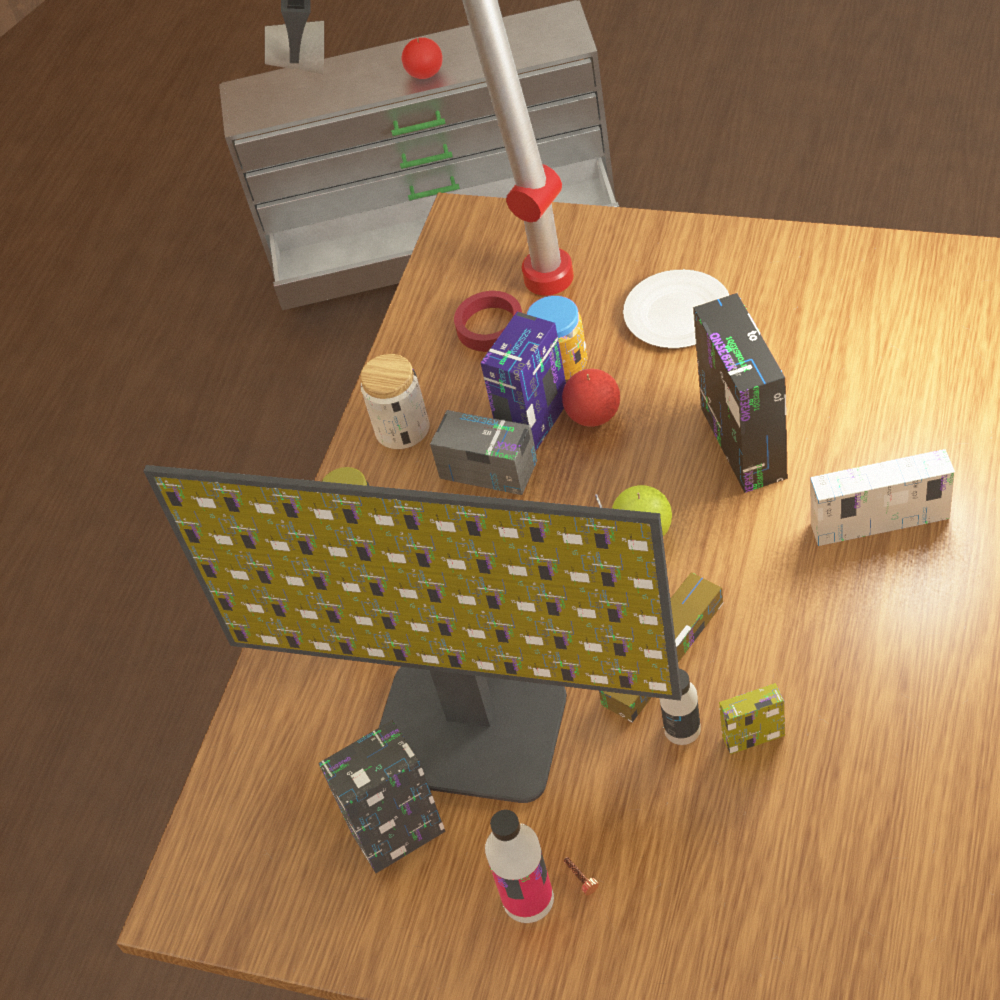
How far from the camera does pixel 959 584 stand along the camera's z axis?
2.072 metres

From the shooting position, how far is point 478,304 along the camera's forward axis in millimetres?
2474

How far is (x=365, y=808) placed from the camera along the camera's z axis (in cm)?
184.3

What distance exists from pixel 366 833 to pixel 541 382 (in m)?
0.676

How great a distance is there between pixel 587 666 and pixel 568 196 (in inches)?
67.80

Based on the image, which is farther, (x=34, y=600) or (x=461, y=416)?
(x=34, y=600)

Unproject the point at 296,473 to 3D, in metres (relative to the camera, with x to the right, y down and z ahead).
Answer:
(-0.381, -0.050, 3.158)

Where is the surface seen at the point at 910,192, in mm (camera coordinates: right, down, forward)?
(822, -616, 3376)

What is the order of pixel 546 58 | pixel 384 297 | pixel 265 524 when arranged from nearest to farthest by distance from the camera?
pixel 265 524
pixel 546 58
pixel 384 297

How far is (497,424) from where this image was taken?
88.30 inches

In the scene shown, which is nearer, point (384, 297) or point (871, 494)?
point (871, 494)

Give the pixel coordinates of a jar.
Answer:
(394, 401)

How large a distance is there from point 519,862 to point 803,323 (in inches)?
37.75

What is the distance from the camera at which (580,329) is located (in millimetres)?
2324

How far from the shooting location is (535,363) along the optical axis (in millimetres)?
2211

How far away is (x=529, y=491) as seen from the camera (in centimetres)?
226.1

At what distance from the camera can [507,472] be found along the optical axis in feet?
7.309

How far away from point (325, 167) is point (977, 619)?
1.686 metres
